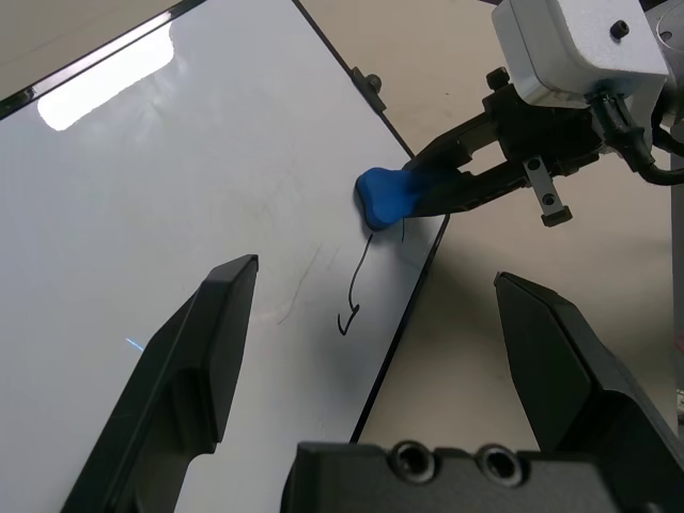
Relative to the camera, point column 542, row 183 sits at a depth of 21.6 cm.
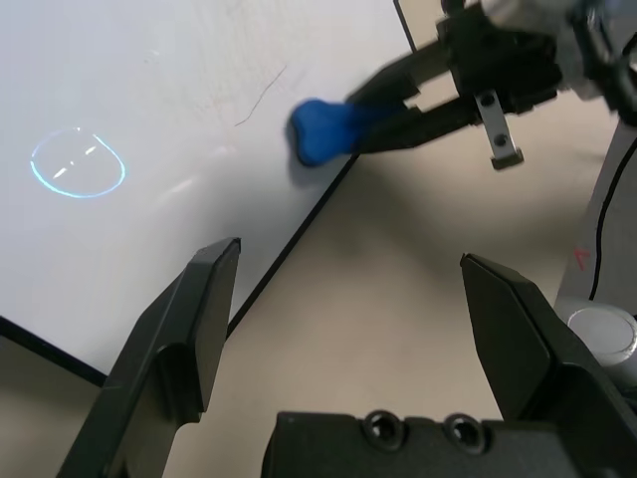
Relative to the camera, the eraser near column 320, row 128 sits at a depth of 24.6 cm.
